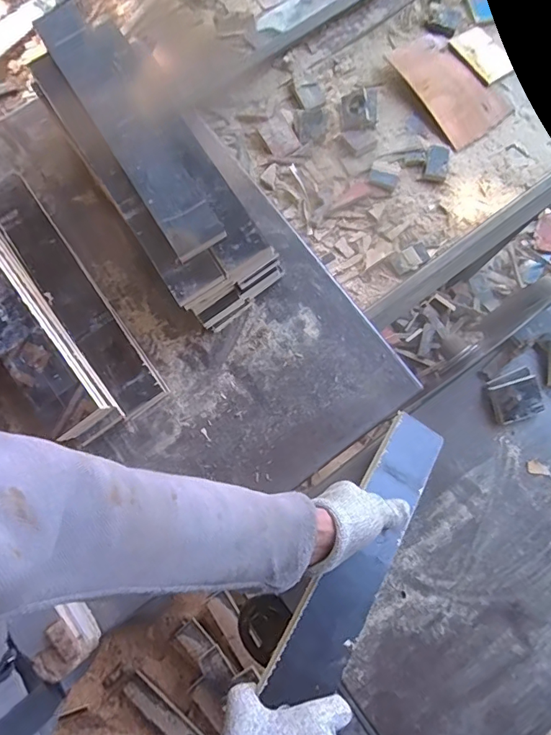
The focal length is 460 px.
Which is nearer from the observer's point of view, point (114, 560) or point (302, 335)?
point (114, 560)

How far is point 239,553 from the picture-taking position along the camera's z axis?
366mm

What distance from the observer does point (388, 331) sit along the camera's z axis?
1130 mm

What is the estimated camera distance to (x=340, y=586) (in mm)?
474

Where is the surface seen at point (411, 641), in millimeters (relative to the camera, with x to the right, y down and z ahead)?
(166, 334, 554)

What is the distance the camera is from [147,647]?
124.6 cm

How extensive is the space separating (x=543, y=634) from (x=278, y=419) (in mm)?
416

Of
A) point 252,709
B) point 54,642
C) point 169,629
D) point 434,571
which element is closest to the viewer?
point 252,709

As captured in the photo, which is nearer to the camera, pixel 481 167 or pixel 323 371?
pixel 323 371

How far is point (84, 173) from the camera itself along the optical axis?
0.678 metres

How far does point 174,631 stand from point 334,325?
40.67 inches

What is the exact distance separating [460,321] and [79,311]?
2.945 ft

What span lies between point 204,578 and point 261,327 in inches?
14.14

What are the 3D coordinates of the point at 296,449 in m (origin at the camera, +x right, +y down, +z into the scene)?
(0.027, 0.107, 0.599)

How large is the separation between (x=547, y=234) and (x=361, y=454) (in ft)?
3.222

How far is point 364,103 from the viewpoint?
0.771 meters

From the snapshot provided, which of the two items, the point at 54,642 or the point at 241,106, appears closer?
the point at 54,642

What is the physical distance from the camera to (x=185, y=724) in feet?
3.885

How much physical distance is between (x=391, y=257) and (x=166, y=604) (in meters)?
1.064

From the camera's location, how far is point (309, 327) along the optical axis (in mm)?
632

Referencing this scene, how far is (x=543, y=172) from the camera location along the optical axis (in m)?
0.753

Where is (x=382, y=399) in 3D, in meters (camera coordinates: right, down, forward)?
(0.143, 0.043, 0.607)

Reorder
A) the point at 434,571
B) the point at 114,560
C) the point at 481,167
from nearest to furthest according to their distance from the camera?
1. the point at 114,560
2. the point at 434,571
3. the point at 481,167
